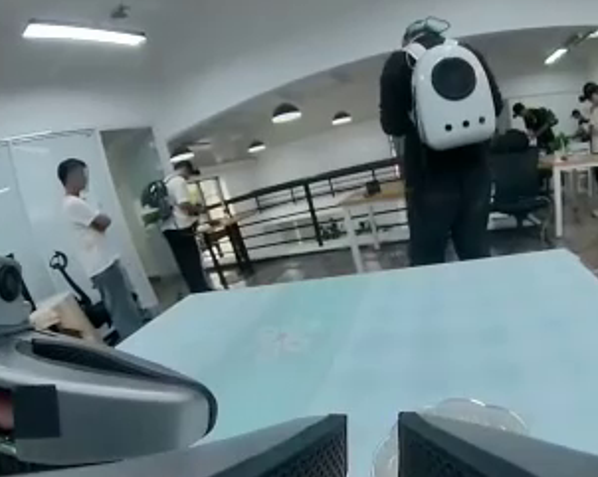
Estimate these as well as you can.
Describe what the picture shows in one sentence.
A gripper reaches over a pale blue tabletop with a clear dish on it, while several people stand around tables in a bright room with a dark railing.

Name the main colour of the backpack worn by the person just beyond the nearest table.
White

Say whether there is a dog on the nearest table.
No, there isn't.

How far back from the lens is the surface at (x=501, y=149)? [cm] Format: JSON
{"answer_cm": 230}

